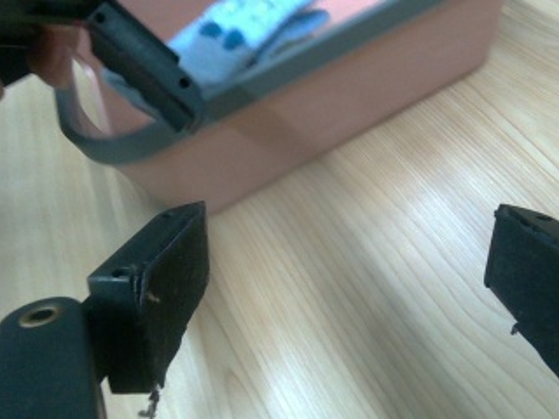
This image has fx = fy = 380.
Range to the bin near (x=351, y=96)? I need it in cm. roughly 21.4 cm
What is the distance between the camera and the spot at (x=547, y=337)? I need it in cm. roughly 7.2 cm
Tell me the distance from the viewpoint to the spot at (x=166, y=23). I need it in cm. roughly 31.8 cm
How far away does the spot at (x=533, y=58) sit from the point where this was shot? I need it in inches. roughly 9.5 in
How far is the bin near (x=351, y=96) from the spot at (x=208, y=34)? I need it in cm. roughly 8.9 cm
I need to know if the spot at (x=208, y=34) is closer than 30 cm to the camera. yes
